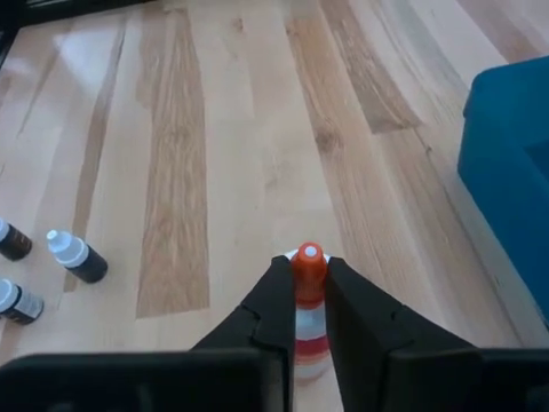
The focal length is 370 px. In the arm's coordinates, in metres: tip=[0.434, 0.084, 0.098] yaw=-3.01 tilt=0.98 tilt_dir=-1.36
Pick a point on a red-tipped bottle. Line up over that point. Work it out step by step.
Red-tipped bottle: pixel (310, 324)
Going straight down, the gripper lands at: (314, 362)
Error right in the image ≈ 0.000 m
Error up in the image ≈ -0.009 m (as if seen from straight overhead; perspective puts the point's pixel above the landing spot)
Image right, in the arm's axes = (cos(yaw), sin(yaw)) = (cos(-3.01), sin(-3.01)) = (-0.991, -0.131)
Image up, in the arm's axes = (-sin(yaw), cos(yaw)) = (0.131, -0.991)
Move = error right × image right + error up × image up = 0.000 × (-0.991, -0.131) + (-0.009) × (0.131, -0.991) = (-0.001, 0.009) m
New position = tip + move = (0.434, 0.084) + (-0.001, 0.009) = (0.433, 0.093) m
Distance to move = √((-0.001)² + 0.009²) = 0.009 m
Already lined up (within 0.02 m)? 0.009 < 0.02, so yes
